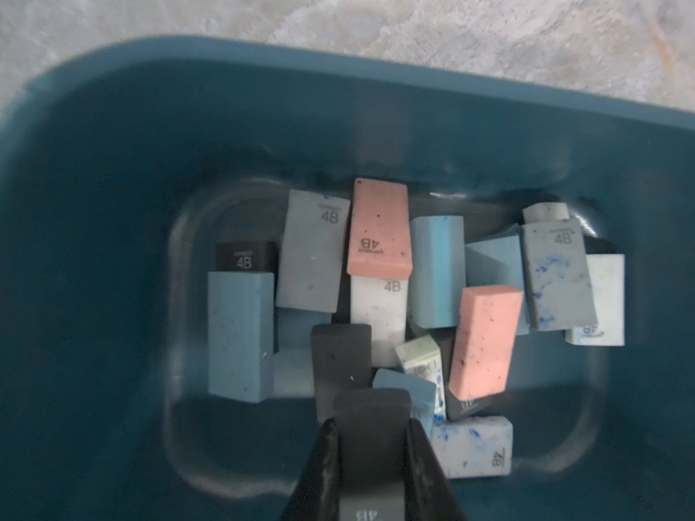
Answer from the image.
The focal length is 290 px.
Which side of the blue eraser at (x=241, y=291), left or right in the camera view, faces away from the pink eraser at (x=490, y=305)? left
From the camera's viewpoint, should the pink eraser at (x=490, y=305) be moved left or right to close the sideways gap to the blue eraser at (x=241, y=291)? left
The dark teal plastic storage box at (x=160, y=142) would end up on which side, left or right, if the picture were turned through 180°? right
